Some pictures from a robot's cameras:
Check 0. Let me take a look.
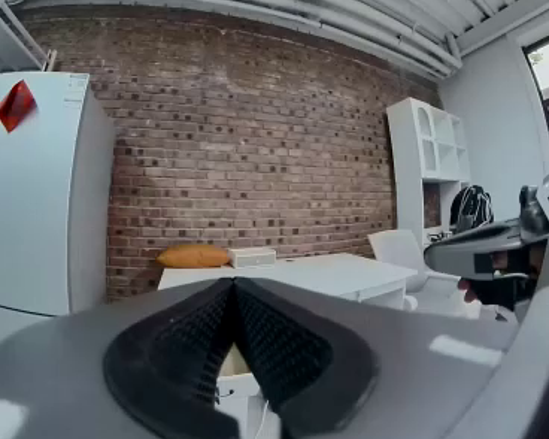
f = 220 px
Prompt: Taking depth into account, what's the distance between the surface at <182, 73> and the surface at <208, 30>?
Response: 45.3 cm

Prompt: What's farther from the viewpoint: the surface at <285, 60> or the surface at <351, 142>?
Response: the surface at <351, 142>

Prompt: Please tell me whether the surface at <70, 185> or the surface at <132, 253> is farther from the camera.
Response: the surface at <132, 253>

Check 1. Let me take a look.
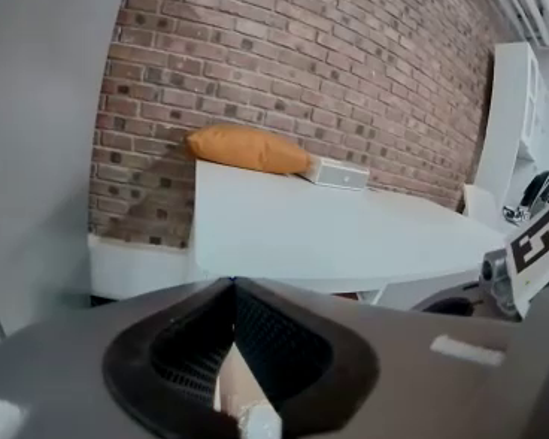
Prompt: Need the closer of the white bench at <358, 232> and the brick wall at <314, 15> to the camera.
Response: the white bench

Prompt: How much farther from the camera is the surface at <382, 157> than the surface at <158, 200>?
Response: 29.0 cm

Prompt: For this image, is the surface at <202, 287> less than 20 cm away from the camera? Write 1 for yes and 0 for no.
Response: 1

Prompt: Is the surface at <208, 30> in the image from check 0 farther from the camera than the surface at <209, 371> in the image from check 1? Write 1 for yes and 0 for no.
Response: 1

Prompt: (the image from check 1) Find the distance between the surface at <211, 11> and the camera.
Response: 51.4 cm

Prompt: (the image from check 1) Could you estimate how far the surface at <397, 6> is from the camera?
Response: 72.4 cm

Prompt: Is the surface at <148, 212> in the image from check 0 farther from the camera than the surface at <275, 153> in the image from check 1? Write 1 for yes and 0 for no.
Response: 1

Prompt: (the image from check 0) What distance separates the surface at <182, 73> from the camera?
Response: 118.8 cm

